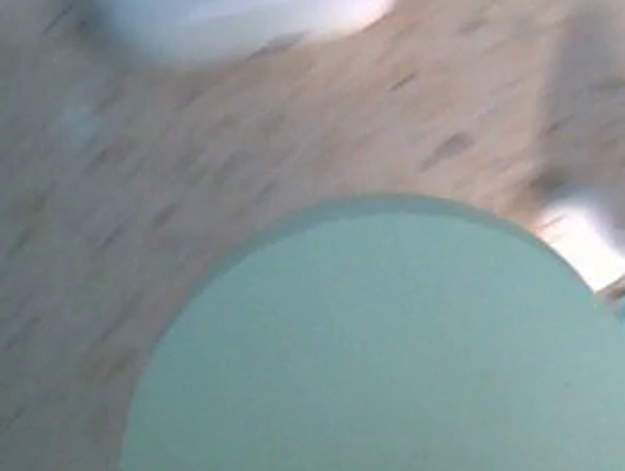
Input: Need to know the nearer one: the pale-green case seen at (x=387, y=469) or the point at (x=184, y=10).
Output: pale-green case seen at (x=387, y=469)
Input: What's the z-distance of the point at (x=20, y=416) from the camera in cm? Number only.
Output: 16.1
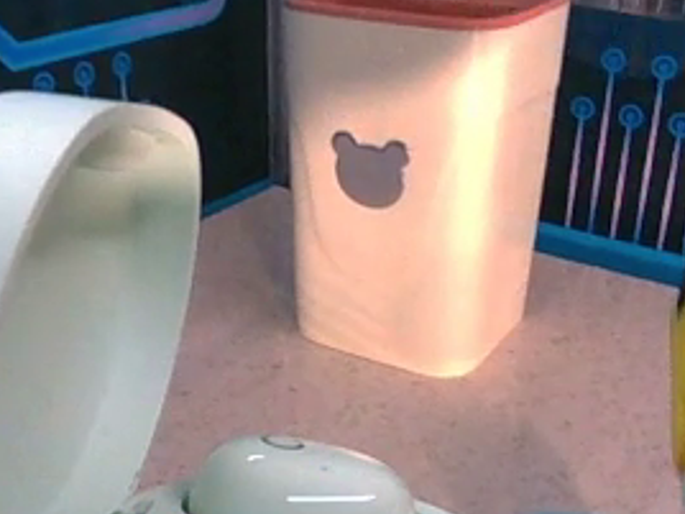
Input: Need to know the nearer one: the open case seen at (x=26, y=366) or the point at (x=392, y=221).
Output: open case seen at (x=26, y=366)
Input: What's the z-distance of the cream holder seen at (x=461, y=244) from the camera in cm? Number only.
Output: 53.6
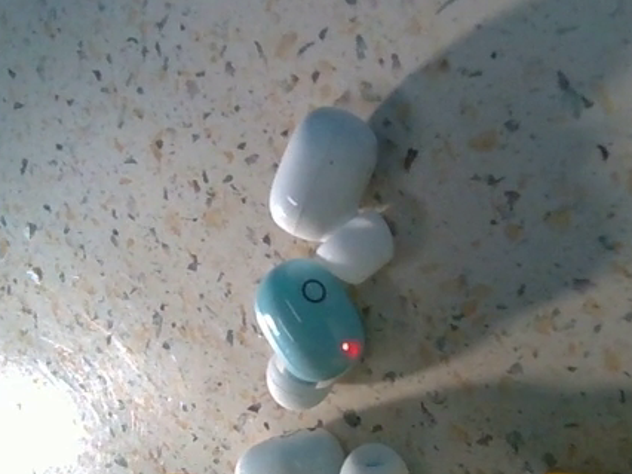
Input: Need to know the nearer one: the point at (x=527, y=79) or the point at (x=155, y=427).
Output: point at (x=527, y=79)
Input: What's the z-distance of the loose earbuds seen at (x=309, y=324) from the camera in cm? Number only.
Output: 9.3
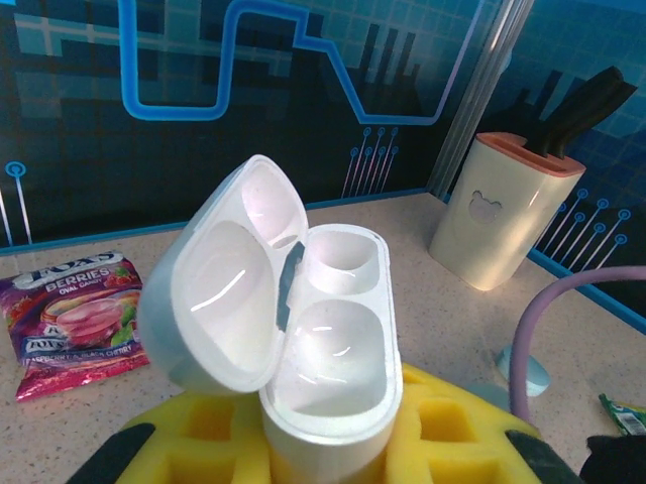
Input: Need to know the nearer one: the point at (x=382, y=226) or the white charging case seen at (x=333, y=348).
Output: white charging case seen at (x=333, y=348)
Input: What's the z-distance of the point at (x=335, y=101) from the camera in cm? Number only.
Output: 63.2
